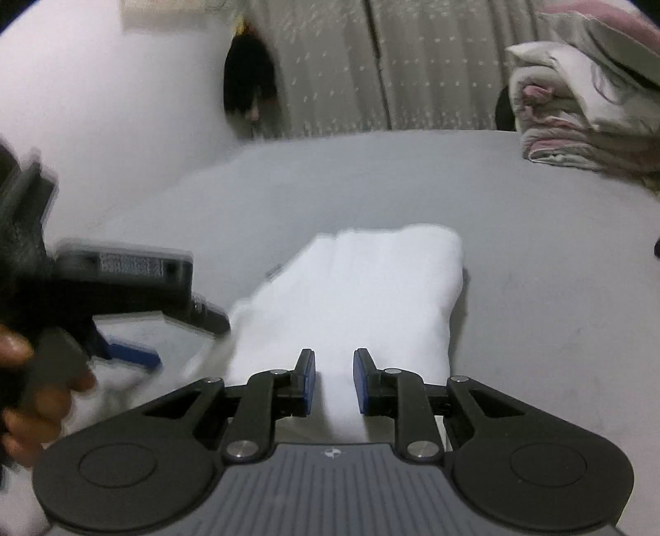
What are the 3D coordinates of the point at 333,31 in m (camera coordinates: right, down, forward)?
(0.012, -1.976, 1.772)

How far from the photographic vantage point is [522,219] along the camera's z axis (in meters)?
0.37

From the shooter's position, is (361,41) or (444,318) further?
(361,41)

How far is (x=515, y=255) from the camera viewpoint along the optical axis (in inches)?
11.63

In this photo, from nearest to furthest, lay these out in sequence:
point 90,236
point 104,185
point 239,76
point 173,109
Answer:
point 90,236 < point 104,185 < point 173,109 < point 239,76

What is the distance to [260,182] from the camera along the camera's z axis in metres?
0.78

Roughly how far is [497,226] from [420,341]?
28.1 cm

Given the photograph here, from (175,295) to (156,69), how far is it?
92.18 inches

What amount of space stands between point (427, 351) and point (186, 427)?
0.433 ft

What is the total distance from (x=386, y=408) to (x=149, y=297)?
118mm

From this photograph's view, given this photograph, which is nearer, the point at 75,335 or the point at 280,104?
the point at 75,335

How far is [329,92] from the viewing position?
2.10 m

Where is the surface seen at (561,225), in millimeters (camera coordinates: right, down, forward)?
(317, -86, 337)

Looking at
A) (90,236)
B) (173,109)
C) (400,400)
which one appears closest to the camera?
(400,400)

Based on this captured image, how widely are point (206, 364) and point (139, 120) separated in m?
2.11

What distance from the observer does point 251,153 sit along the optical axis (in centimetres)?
142.2

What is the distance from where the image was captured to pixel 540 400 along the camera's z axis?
0.16 metres

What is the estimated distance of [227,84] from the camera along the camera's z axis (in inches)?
80.20

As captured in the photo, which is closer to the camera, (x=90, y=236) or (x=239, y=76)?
(x=90, y=236)

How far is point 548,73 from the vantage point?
1.713 feet

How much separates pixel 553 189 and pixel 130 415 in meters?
0.65

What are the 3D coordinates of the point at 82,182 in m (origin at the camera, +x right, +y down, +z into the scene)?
(-1.416, -0.593, 1.245)

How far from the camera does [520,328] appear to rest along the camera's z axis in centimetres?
21.4
